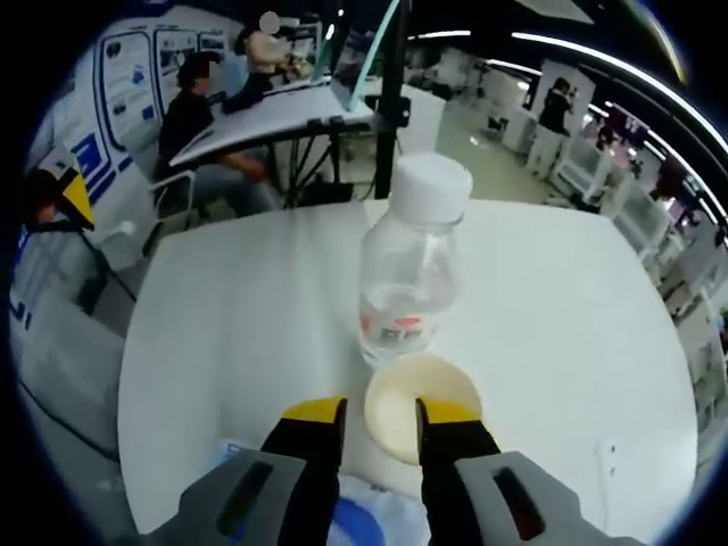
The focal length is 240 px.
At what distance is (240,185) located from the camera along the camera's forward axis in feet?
3.051

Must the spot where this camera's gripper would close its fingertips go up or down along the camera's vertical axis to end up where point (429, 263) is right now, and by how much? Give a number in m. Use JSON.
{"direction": "up", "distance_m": 0.066}

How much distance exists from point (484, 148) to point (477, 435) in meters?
3.292

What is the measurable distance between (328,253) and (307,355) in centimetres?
13.3

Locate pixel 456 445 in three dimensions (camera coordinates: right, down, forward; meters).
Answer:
(0.029, 0.055, 0.068)

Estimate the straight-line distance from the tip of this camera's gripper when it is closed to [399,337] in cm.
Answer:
3.0

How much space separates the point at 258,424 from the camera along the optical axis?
172mm

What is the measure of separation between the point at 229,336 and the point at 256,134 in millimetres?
229

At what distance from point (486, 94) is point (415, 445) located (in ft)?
16.246

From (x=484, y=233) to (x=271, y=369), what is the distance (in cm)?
34.4

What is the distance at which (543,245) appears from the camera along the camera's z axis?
1.150 ft

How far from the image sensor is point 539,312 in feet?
0.867

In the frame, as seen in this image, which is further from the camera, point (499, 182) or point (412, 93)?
point (499, 182)

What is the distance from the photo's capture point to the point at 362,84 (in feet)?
0.640

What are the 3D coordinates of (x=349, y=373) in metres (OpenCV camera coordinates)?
(-0.022, 0.079, 0.210)

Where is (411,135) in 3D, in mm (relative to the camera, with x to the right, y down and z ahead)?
(239, -976, 1332)

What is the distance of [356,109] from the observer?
22.5 cm

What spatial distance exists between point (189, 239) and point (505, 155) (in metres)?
3.381

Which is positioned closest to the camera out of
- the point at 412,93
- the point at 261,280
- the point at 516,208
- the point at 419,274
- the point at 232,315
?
the point at 419,274

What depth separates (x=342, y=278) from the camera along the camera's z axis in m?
0.275

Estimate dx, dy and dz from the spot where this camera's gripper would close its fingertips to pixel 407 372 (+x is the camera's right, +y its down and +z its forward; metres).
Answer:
(0.008, -0.005, 0.007)

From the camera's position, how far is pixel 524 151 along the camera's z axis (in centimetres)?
231.7

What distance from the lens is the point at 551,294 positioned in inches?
11.19

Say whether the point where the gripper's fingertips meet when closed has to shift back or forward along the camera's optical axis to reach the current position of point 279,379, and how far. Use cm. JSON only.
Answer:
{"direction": "forward", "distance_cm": 7.3}

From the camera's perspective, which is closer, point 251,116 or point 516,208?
point 251,116

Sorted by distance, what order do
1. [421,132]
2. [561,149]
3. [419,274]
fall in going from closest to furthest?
[419,274]
[421,132]
[561,149]
